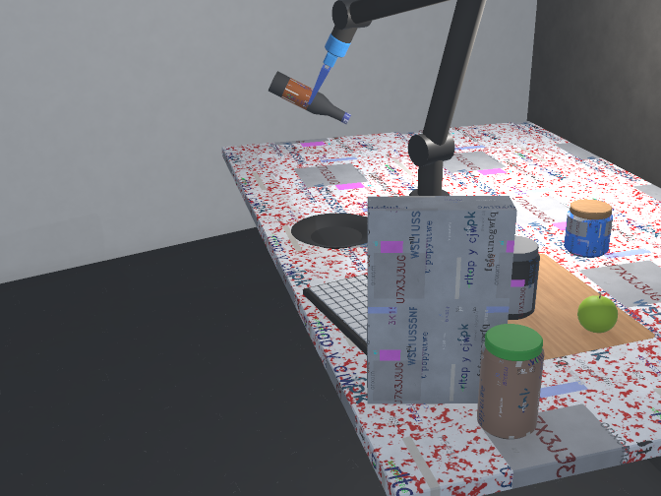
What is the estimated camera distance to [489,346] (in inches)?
39.63

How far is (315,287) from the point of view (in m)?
1.43

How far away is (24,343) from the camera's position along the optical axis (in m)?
2.77

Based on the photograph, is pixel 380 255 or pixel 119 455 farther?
pixel 119 455

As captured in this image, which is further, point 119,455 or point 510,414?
point 119,455

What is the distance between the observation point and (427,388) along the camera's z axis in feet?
3.63

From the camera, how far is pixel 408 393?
3.646 ft

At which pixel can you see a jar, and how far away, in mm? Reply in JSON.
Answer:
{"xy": [588, 228], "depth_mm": 1534}

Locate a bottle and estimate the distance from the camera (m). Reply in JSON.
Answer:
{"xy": [303, 97], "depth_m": 2.122}

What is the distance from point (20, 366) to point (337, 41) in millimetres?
1521

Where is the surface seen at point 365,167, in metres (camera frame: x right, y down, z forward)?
(0.095, -0.217, 2.118)

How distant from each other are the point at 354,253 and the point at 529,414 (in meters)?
0.65

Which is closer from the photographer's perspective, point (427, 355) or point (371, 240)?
point (371, 240)

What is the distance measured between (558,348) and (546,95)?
136.8cm

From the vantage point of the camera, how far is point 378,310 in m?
1.06

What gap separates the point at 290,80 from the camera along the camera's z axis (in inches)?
83.63

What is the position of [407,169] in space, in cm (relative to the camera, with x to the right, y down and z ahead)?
(20.8, -21.0, 209.8)

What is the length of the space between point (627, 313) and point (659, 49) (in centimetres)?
84.5

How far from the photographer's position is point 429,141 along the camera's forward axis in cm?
173.2
